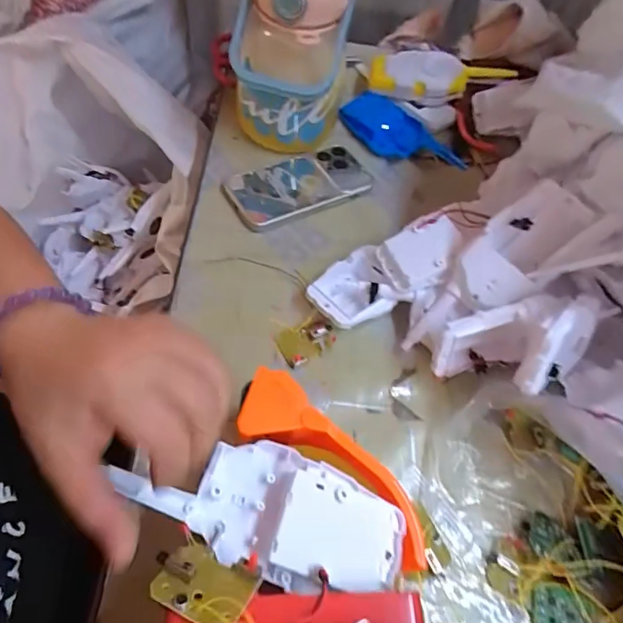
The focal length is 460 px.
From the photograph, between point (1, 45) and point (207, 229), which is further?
point (1, 45)

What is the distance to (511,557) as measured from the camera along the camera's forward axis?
32.0 cm

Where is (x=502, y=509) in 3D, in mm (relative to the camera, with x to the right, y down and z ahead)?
(135, 141, 338)

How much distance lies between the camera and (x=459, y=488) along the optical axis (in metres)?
0.339

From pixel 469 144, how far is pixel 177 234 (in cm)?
35.0

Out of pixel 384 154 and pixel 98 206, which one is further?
pixel 98 206

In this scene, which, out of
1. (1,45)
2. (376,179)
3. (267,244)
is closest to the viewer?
(267,244)

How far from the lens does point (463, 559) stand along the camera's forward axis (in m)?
0.317

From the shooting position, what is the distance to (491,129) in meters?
0.536

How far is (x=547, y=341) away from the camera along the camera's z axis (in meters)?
0.293

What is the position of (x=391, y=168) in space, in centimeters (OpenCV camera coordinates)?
(8.6, -15.7, 50.5)

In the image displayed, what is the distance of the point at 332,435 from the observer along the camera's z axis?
0.275 m

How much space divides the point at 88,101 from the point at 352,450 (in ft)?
2.141

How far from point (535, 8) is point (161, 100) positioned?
0.432 meters

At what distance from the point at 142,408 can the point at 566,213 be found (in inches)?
13.02

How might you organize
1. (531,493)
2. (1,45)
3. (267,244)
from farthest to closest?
(1,45)
(267,244)
(531,493)

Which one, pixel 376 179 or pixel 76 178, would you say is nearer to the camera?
pixel 376 179

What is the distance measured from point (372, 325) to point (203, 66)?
709 mm

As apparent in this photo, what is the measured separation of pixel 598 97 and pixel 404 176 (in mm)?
214

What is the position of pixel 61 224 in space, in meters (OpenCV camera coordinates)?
(-0.350, -0.122, 0.621)

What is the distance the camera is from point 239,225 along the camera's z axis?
17.65 inches

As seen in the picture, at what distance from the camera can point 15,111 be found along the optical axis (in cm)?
60.2

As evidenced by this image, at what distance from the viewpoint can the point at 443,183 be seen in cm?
51.0
